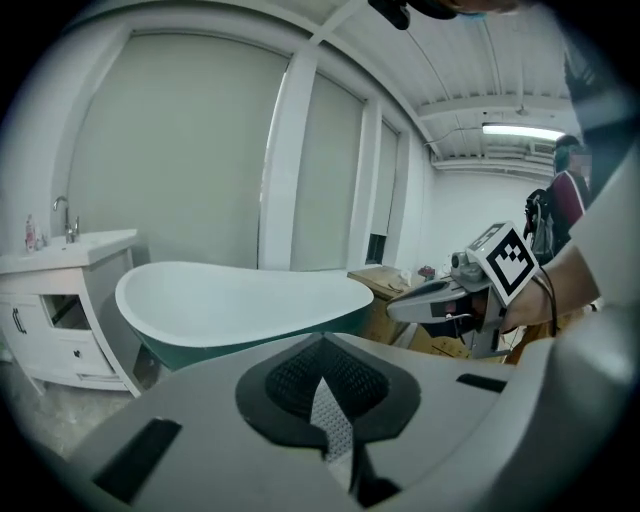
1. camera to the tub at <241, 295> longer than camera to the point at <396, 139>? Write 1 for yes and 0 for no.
0
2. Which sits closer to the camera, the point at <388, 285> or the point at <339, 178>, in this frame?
Looks like the point at <388, 285>.
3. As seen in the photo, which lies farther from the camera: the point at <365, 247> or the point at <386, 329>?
The point at <365, 247> sits farther back.
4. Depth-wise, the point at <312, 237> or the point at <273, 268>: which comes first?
The point at <273, 268>, I think.
